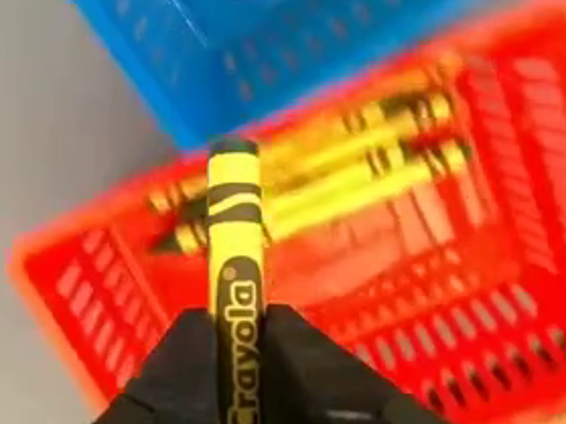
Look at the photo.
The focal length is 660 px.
dist pixel (104, 72) to the yellow crayon @ (232, 321)? No need to be exact. Spell it out.
Answer:
thirteen centimetres
depth check: the yellow crayon @ (232, 321) vs pixel (31, 195), which is farther
Answer:
pixel (31, 195)
Can you tell me whether pixel (443, 19) or pixel (92, 295) is closer to the camera?
Answer:
pixel (443, 19)
From the camera, how far is pixel (390, 114)? No need to be exact. Spell it out.
Answer:
twenty-one centimetres
the depth at pixel (5, 238)? No need to be exact. Spell it out.
Answer:
twenty-two centimetres
Please tell me the depth of pixel (104, 72) as seen from the camera. No need to be exact. Spell it out.
Answer:
twenty centimetres
